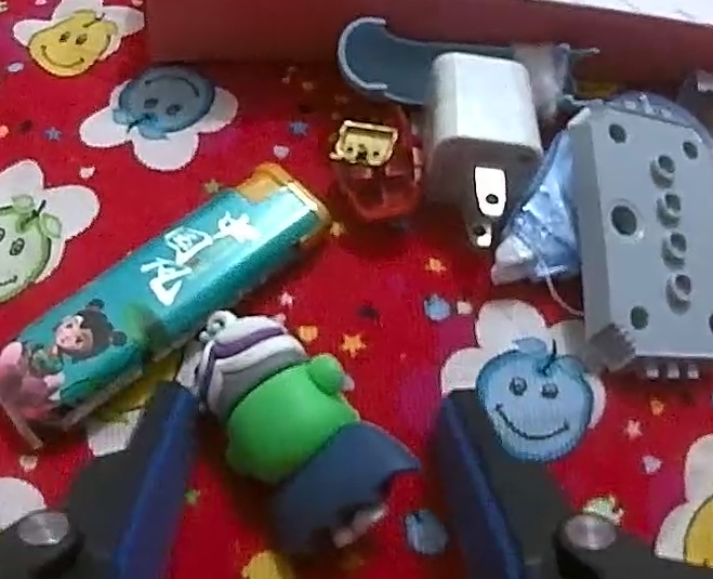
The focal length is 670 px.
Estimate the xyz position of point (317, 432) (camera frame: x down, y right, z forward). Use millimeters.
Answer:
(23, -6, 107)

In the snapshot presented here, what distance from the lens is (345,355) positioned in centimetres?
13.7

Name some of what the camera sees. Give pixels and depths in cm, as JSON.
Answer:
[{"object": "teal lighter", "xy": [166, 290], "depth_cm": 12.8}, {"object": "white charger plug", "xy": [485, 133], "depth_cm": 14.2}, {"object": "small red clip", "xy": [377, 176], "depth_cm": 15.0}]

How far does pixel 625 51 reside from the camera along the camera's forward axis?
176 millimetres

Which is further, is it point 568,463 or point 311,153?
point 311,153

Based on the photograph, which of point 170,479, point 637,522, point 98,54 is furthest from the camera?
point 98,54

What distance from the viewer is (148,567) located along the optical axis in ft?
0.270

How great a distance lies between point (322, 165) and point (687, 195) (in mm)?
91

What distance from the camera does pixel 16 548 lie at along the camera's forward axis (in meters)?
0.071

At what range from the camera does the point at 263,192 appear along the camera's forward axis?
5.67 inches

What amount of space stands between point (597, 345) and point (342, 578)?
0.234ft

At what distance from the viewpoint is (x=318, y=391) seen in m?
0.112

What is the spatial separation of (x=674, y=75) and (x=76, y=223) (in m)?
0.179

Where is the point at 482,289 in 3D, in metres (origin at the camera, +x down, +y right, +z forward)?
(0.000, 0.028, 0.149)

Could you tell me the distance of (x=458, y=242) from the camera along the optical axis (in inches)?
6.09

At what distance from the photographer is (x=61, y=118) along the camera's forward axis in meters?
0.160

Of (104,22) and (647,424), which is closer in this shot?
(647,424)

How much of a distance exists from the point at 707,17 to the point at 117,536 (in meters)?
0.273
